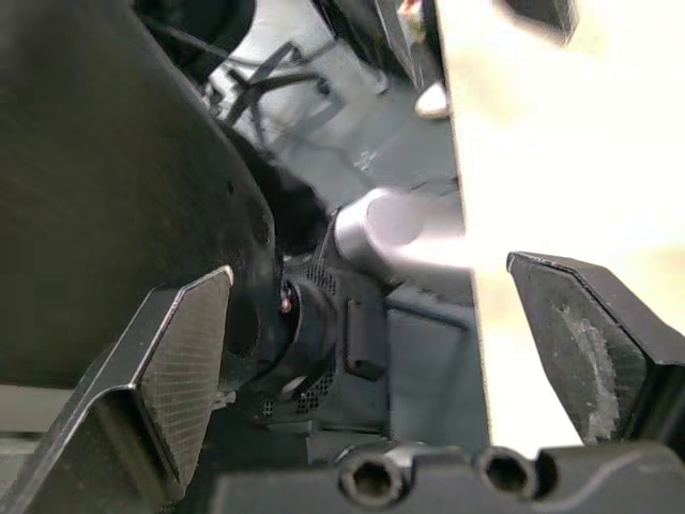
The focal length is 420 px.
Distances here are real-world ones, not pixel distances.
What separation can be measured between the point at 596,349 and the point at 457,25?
27.7 centimetres

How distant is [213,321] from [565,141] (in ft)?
0.622

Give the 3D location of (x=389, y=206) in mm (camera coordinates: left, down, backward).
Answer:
(-42, -50, -401)

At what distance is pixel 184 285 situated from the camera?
0.084 metres

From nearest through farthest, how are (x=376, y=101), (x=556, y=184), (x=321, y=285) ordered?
(x=556, y=184) → (x=321, y=285) → (x=376, y=101)

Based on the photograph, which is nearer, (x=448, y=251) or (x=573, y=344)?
(x=573, y=344)

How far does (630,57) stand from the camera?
0.200 meters

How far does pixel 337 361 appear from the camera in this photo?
35.0 centimetres

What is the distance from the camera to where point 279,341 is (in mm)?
317

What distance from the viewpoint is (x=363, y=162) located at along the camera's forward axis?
1222mm

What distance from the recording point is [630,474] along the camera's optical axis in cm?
4.6

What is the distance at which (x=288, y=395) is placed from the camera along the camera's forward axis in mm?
347

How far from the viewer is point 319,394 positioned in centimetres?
34.2

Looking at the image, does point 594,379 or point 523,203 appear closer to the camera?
point 594,379

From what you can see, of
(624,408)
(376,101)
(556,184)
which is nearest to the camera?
(624,408)

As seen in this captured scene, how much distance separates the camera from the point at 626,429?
64mm

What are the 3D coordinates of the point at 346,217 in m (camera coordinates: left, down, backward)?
(-0.001, -0.039, -0.407)

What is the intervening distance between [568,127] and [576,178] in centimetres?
3.0

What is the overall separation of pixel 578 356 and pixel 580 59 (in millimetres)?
202

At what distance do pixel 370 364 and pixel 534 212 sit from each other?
8.42 inches

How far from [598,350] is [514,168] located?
163mm

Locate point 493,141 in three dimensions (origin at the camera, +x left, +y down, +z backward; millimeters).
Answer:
(-81, -63, -228)
